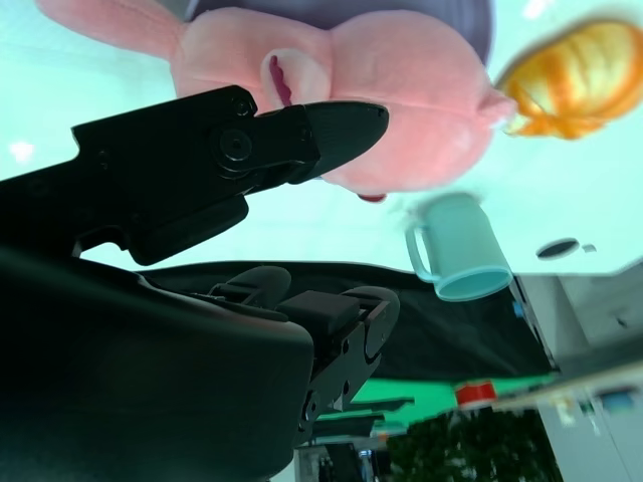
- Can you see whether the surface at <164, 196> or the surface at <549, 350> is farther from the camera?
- Of the surface at <164, 196> and the surface at <549, 350>, the one sitting further away is the surface at <549, 350>.
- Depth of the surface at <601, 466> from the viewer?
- In camera coordinates, the surface at <601, 466> has a depth of 205.7 centimetres.
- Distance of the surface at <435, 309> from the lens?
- In this image, the depth of the surface at <435, 309> is roughly 92.0 centimetres.
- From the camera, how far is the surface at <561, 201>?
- Seen from the camera, the surface at <561, 201> lies at a depth of 47.3 centimetres.
